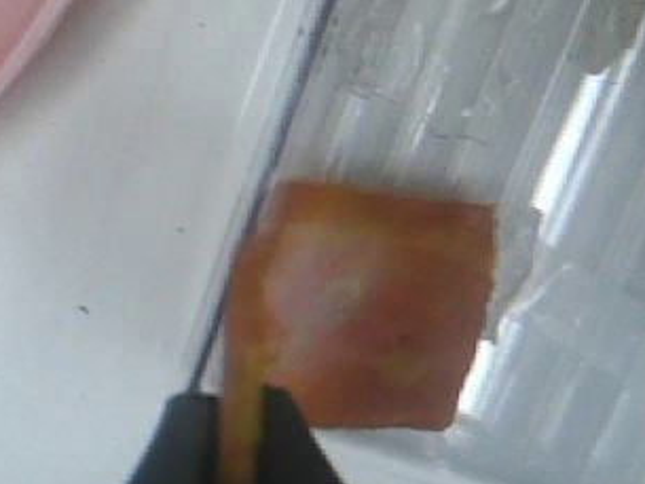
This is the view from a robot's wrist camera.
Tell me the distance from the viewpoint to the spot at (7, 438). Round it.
About 20 cm
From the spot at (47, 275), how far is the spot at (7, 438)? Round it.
About 3 cm
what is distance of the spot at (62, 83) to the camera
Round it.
About 18 cm
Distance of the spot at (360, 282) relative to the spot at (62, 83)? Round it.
About 6 cm
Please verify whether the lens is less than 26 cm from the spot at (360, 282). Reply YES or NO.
YES
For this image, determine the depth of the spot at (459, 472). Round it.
About 21 cm
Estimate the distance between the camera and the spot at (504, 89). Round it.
About 19 cm
